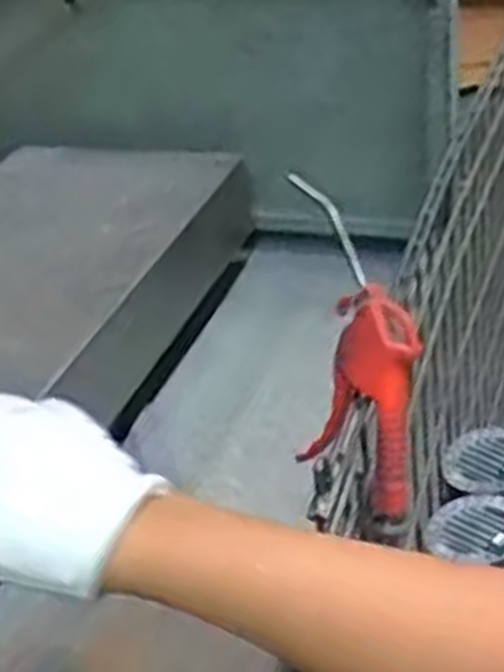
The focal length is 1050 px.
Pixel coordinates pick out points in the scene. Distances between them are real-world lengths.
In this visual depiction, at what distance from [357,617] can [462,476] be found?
0.51 m

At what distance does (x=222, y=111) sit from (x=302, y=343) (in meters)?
0.28

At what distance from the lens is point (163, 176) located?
98.4cm

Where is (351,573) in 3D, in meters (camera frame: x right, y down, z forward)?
(0.042, 0.100, 0.431)

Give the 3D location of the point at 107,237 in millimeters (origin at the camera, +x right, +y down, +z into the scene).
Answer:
(-120, -81, 901)

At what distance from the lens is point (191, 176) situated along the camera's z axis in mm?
984

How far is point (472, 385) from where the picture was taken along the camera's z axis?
3.770 feet

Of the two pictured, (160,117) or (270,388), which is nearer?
(270,388)

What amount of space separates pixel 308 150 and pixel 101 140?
0.753 ft

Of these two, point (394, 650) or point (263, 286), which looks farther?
point (263, 286)

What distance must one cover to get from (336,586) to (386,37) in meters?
0.64

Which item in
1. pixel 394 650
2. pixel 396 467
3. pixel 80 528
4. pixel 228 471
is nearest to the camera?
pixel 394 650

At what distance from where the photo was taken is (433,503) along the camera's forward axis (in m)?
0.89

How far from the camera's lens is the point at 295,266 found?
104.8 centimetres

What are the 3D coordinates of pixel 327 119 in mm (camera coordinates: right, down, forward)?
(73, -203, 1026)

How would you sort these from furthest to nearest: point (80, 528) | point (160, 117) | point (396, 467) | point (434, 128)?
point (160, 117) → point (434, 128) → point (396, 467) → point (80, 528)

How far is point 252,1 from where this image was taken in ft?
3.21

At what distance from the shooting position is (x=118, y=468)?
0.49 m

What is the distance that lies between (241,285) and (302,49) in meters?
0.22

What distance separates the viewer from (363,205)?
1.08 m

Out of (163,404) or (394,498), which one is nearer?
(394,498)

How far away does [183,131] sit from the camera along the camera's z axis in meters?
1.11

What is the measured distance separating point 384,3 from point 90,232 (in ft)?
1.03
